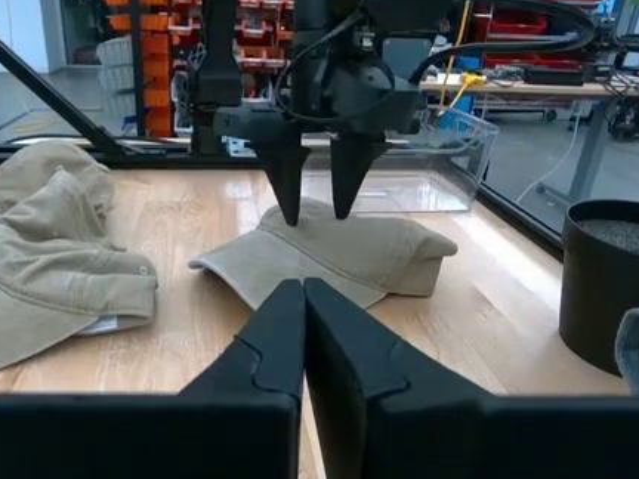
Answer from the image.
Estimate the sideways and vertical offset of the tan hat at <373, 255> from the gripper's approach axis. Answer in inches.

It's 3.4 in right and 4.4 in down in the gripper's frame.

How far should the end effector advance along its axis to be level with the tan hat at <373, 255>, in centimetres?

Around 26.4 cm forward.

